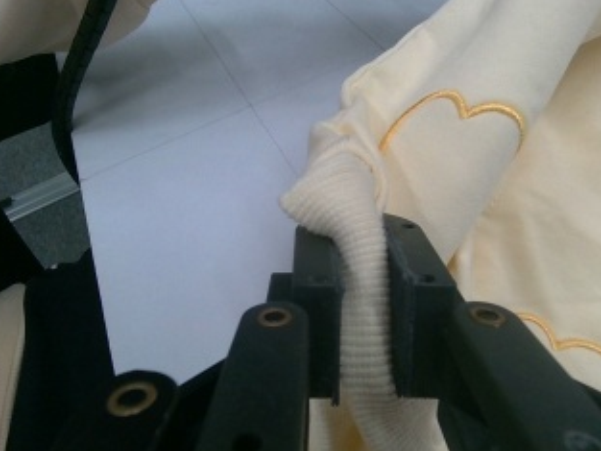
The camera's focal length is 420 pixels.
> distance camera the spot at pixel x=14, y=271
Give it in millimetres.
393
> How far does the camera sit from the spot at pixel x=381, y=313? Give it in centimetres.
8.7
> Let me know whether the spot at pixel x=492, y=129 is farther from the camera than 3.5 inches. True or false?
True
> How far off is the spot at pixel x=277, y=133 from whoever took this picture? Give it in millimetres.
239
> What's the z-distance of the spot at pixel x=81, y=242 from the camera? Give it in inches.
41.5
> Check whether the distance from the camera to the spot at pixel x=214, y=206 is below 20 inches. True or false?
True
